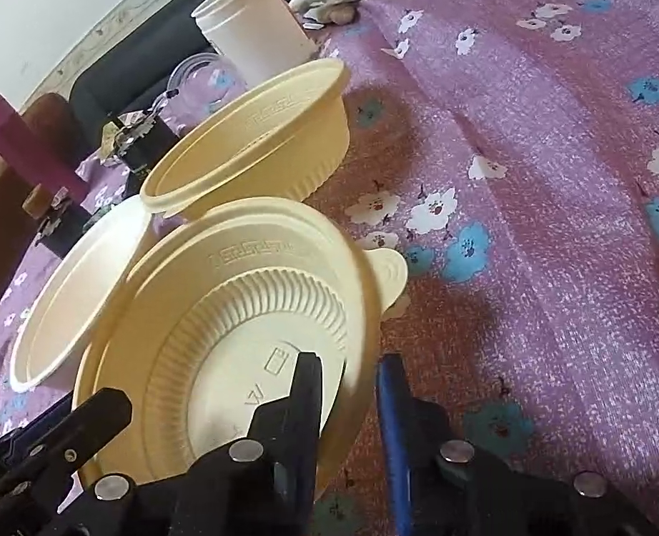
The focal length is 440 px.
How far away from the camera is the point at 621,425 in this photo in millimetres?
96

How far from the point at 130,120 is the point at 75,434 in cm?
51.4

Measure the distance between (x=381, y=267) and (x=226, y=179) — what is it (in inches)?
3.79

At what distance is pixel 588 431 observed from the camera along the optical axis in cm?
10.6

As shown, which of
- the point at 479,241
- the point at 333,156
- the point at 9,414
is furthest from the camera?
the point at 9,414

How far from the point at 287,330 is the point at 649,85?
21.6 centimetres

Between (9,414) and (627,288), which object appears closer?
(627,288)

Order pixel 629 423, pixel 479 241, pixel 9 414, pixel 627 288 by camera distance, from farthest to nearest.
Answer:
1. pixel 9 414
2. pixel 479 241
3. pixel 627 288
4. pixel 629 423

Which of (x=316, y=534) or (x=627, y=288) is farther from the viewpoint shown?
(x=316, y=534)

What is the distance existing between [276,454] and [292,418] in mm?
12

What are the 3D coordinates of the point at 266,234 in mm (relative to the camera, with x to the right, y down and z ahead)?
(-27, -14, 186)

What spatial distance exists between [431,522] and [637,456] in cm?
6.9

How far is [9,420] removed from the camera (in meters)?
0.32

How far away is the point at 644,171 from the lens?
0.478 feet

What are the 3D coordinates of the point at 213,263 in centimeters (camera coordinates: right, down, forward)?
(-5.4, -0.2, 20.1)

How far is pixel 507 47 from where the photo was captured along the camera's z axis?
229 mm

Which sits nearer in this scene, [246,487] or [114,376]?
[246,487]

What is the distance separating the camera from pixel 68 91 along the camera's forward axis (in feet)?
5.38

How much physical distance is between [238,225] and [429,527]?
0.15m

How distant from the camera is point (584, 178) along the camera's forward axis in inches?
6.11

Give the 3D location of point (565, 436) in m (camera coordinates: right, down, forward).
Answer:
(0.071, 0.052, 0.113)

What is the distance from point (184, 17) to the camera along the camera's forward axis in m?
1.27

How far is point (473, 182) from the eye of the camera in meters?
0.18
